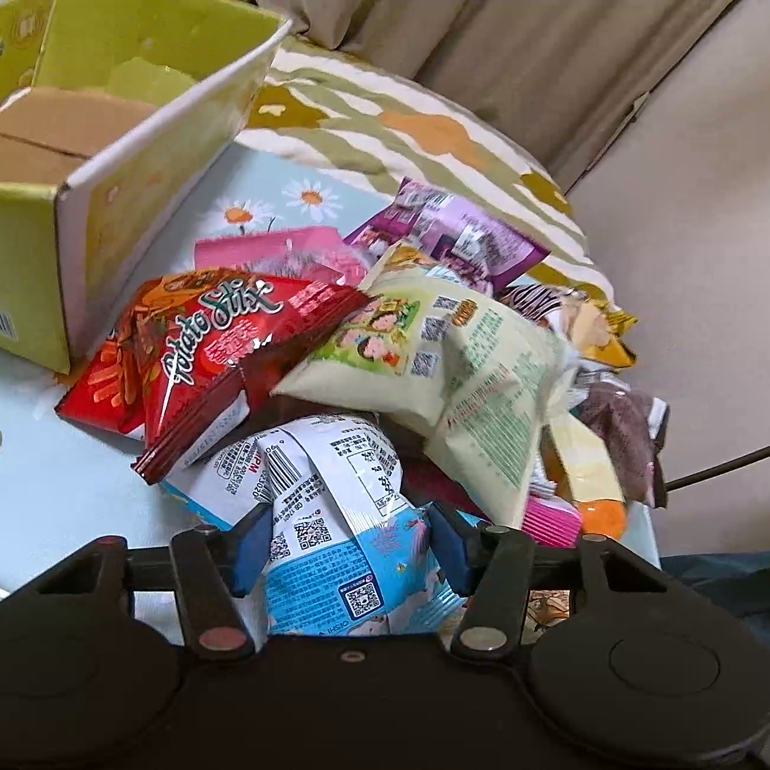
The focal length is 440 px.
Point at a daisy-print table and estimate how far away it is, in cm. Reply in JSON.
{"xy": [35, 474], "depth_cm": 17.5}
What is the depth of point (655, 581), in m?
0.070
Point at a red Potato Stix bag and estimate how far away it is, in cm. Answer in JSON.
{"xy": [218, 350], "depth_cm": 15.9}
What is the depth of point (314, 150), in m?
0.646
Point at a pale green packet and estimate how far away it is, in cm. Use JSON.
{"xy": [455, 368], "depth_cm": 16.3}
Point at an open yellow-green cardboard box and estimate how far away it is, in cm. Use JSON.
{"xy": [5, 261], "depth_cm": 12.8}
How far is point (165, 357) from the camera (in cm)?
15.8
